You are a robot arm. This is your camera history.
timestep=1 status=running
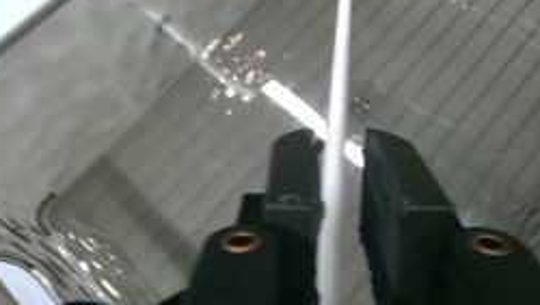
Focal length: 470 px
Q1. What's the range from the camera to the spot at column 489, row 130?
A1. 19.1 cm or so.

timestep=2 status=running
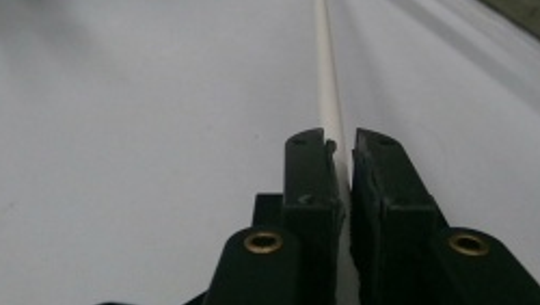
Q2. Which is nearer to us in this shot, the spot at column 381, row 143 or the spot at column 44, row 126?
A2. That's the spot at column 381, row 143.

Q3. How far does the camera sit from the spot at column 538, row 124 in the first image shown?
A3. Looks like 18.9 cm.

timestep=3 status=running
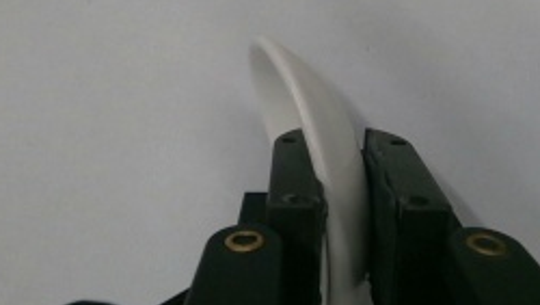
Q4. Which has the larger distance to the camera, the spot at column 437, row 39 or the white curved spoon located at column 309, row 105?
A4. Looks like the spot at column 437, row 39.

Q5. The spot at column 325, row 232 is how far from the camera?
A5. Estimated at 8.6 cm.

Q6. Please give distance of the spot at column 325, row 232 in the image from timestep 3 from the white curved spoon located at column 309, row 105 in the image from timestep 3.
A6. I'd say 2.8 cm.

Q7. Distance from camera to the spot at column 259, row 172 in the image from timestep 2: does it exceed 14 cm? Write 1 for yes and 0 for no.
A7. 1

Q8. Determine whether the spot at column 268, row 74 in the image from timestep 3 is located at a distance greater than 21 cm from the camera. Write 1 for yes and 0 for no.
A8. 0

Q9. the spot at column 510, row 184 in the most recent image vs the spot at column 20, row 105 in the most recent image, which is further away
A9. The more distant is the spot at column 20, row 105 in the most recent image.

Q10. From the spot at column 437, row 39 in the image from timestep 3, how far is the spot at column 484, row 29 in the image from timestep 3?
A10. Best guess: 1.4 cm.

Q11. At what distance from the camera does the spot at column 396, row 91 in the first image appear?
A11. 20.3 cm or so.

